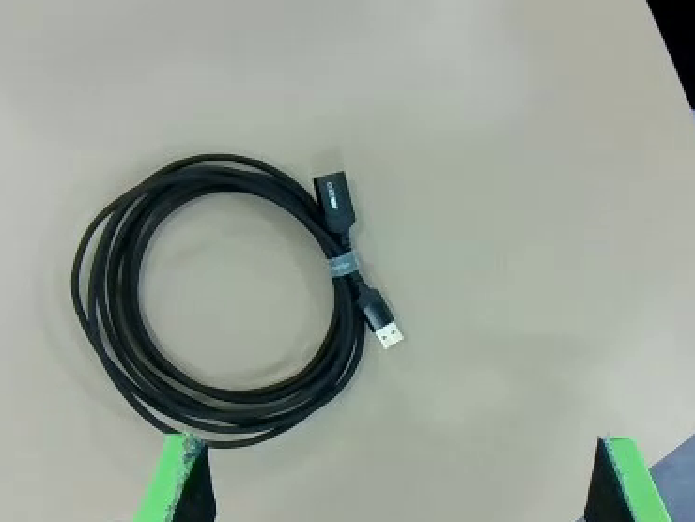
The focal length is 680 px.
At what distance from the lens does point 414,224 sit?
405mm

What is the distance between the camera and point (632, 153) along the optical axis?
0.450m

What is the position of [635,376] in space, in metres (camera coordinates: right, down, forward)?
(0.202, 0.080, 0.445)

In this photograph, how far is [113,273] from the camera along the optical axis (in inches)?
13.73

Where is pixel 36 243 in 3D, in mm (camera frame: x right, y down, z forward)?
(-170, -11, 348)

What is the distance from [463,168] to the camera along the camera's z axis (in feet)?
1.360

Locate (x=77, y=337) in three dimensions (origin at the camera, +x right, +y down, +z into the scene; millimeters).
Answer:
(-148, 41, 352)

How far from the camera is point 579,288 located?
1.424 feet

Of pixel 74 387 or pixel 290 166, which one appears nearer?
pixel 74 387

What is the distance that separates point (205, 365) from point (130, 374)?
43 mm

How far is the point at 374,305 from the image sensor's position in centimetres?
37.4

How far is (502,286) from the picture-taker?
41.9 cm

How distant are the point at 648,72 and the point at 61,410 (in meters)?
0.454

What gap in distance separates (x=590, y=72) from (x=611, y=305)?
16.3 centimetres

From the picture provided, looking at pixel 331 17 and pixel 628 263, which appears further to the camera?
pixel 628 263

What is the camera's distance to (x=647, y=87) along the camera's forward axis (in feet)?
1.496

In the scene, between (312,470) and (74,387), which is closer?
(74,387)

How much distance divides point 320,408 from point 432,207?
5.42 inches

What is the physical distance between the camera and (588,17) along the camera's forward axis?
1.461 feet

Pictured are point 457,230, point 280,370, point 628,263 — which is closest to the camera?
point 280,370

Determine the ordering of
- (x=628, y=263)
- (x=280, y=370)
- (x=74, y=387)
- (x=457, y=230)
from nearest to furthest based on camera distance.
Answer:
(x=74, y=387) → (x=280, y=370) → (x=457, y=230) → (x=628, y=263)

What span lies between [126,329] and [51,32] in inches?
6.91

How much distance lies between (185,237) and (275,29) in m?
0.134
